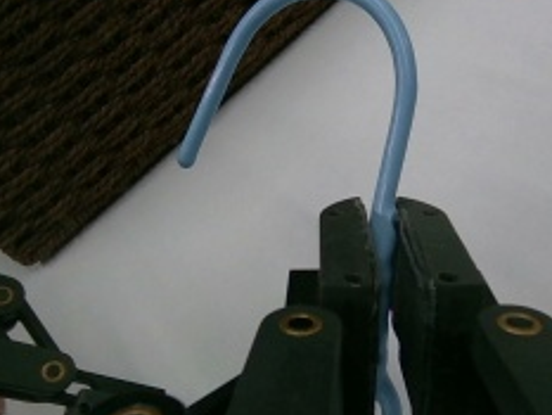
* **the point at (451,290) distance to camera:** 74 mm
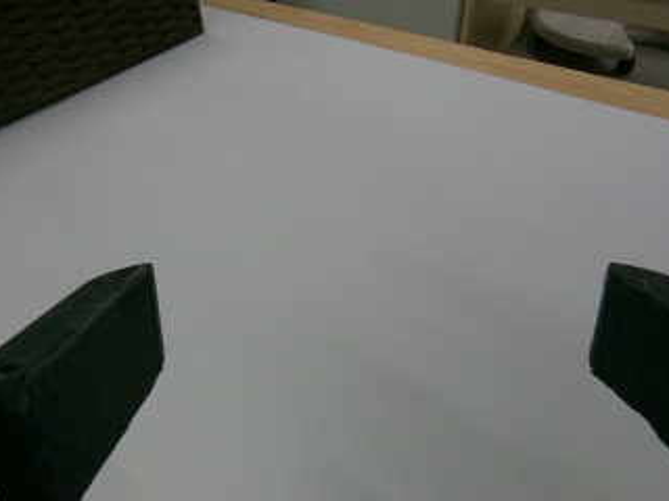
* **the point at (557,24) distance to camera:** 1616 mm
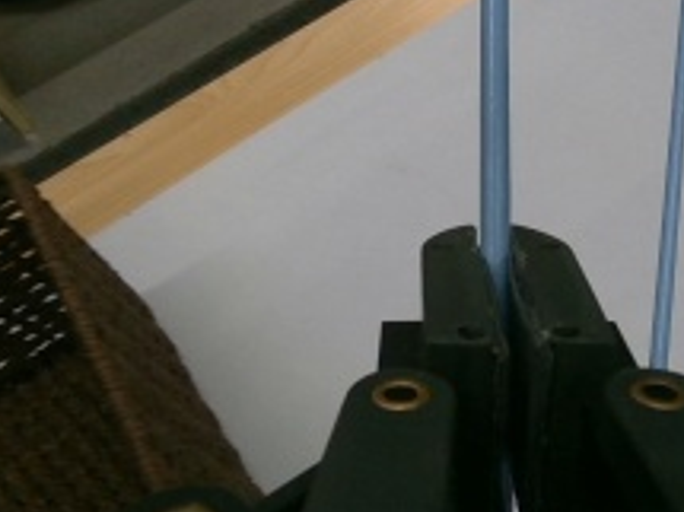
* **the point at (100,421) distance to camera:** 371 mm
